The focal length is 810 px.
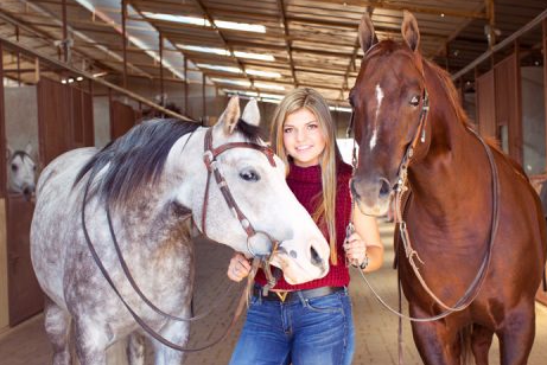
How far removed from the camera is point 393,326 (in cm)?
622

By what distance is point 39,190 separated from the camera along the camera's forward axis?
13.9ft

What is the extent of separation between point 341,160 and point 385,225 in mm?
17754

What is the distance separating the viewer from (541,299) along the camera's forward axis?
7.10 m

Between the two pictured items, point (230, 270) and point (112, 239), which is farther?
point (112, 239)

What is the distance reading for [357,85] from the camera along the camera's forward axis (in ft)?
8.18

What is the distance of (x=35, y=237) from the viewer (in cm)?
384

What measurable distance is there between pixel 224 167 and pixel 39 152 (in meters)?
5.18

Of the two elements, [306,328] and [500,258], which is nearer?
[306,328]

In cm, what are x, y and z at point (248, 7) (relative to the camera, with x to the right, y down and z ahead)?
(-34, -236, 1088)

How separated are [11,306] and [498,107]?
534cm

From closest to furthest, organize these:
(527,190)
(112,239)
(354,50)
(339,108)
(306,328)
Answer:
(306,328), (112,239), (527,190), (354,50), (339,108)

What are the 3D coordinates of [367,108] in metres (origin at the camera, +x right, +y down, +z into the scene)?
(0.28, -0.22, 2.43)

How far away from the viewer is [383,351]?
5328 millimetres

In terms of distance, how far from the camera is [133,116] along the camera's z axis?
12499 millimetres

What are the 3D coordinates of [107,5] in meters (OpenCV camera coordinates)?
(-2.45, -2.62, 11.90)

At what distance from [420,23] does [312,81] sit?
8.60 metres

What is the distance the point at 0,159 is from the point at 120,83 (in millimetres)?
16530

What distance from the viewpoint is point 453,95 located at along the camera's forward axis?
2.83m

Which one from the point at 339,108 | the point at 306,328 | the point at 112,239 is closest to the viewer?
the point at 306,328

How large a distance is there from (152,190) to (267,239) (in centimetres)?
63

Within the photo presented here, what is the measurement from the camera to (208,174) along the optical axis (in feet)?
8.01
